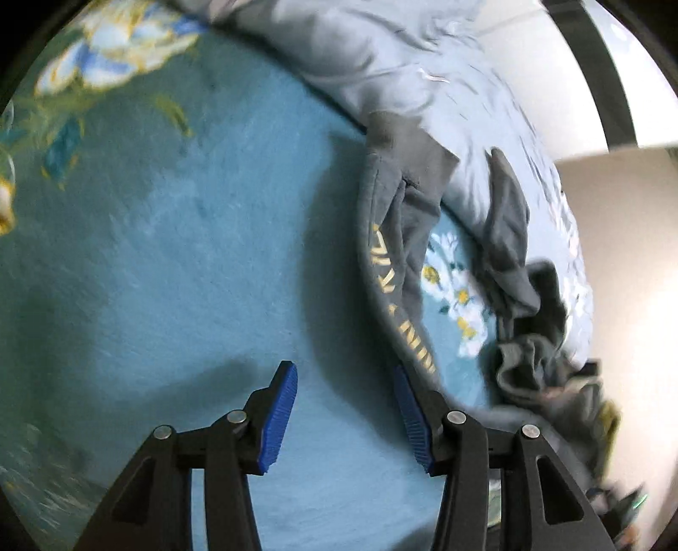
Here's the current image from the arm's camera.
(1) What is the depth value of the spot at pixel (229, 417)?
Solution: ~2.8 inches.
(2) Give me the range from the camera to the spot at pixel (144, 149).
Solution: ~3.7 inches.
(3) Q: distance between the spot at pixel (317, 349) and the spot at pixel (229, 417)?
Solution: ~3.3 inches.
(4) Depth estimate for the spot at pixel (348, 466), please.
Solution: ~6.2 inches.
